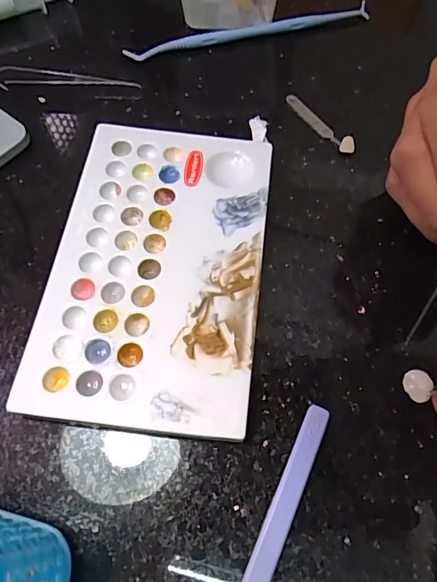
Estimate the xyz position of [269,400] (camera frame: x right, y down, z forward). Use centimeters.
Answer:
(2.2, 4.8, 18.0)

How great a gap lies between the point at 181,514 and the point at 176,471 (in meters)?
0.016

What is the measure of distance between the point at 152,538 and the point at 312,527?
0.061 m

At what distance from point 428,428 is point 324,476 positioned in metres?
0.050

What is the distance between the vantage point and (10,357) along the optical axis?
0.190 m

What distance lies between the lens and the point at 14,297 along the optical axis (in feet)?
0.669

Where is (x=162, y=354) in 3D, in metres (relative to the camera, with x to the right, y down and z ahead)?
(-0.023, 0.027, 0.179)

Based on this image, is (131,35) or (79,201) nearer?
(79,201)

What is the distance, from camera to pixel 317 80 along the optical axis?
271 mm

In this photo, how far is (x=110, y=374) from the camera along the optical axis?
175 mm

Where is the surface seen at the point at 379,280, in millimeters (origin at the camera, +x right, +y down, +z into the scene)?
(79, -5, 205)

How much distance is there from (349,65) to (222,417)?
23.8cm

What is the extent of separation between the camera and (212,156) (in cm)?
22.8

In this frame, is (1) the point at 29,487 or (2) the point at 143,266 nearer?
(1) the point at 29,487

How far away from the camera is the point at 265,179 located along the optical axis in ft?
0.717

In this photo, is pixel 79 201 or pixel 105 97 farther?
pixel 105 97

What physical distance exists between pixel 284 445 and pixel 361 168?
0.516 feet

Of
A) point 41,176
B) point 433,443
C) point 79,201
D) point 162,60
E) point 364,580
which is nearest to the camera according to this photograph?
point 364,580

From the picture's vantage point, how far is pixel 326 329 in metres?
0.194

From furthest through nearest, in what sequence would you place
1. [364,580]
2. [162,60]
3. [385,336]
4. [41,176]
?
[162,60]
[41,176]
[385,336]
[364,580]

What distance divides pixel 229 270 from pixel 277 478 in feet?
0.301

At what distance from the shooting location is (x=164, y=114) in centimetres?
25.6

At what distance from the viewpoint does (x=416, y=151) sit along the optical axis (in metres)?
0.161
